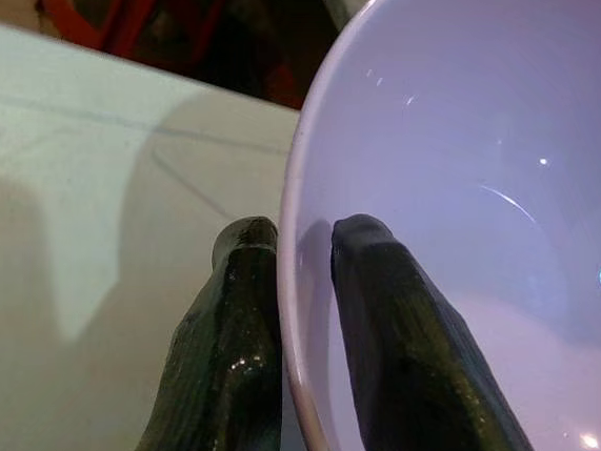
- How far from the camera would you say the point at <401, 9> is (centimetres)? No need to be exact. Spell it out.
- nine centimetres
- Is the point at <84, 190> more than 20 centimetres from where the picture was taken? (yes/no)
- no
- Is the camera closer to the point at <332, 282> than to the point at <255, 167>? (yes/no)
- yes
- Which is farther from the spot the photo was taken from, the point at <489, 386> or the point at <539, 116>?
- the point at <539, 116>
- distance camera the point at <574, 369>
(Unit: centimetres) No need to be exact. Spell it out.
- fourteen centimetres
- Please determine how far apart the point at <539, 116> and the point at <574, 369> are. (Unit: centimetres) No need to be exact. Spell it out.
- eight centimetres
